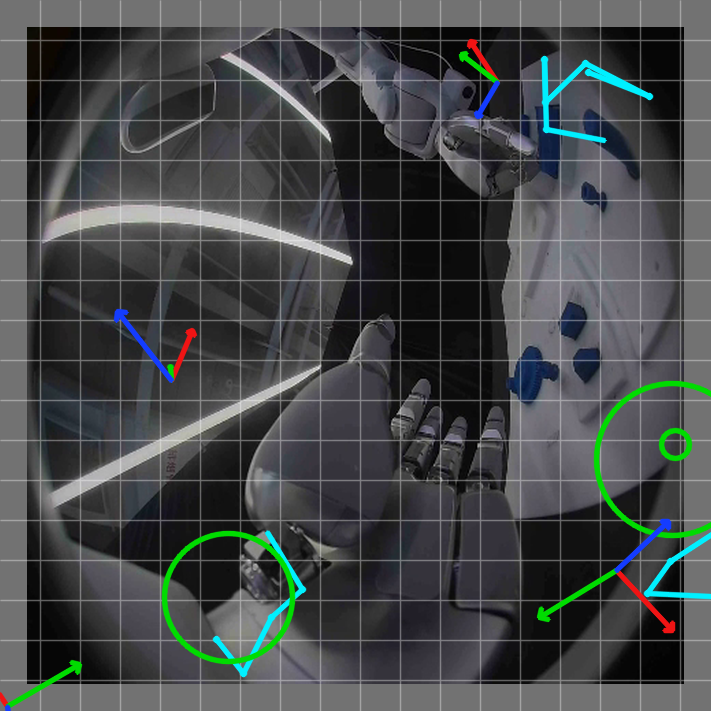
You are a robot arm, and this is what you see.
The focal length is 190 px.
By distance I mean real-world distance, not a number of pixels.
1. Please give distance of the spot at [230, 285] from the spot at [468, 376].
Roughly 2.67 meters.
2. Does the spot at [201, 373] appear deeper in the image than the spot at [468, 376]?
Yes
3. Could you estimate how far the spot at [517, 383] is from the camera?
0.18 meters.
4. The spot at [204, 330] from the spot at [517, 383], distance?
About 2.78 meters, straight-line.
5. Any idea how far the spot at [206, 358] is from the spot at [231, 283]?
Just about 0.88 meters.
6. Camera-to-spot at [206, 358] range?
Maybe 2.02 meters.
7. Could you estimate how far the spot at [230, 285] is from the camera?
2.02 meters or so.
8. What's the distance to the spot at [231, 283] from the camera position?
2.03 meters or so.
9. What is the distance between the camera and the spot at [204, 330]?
Close to 1.89 meters.
